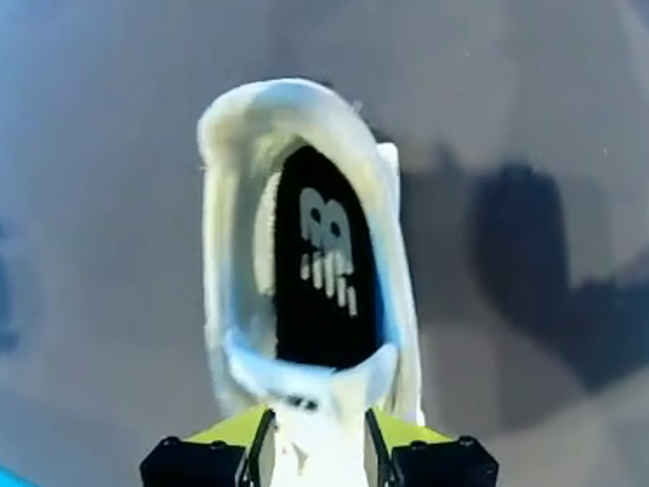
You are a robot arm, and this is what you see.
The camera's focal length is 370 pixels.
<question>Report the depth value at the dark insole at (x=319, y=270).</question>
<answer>Roughly 172 millimetres</answer>
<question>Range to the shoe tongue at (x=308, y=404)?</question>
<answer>Roughly 112 millimetres</answer>
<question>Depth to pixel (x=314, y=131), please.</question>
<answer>Roughly 103 millimetres</answer>
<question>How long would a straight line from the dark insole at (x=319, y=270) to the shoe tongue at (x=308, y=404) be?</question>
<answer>Roughly 72 millimetres</answer>
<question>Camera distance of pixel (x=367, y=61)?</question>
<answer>Roughly 203 millimetres</answer>
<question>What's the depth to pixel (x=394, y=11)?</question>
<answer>Roughly 199 millimetres</answer>
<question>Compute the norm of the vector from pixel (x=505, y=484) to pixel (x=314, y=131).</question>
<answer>Roughly 290 millimetres</answer>
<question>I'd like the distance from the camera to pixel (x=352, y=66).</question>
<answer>Roughly 204 millimetres</answer>
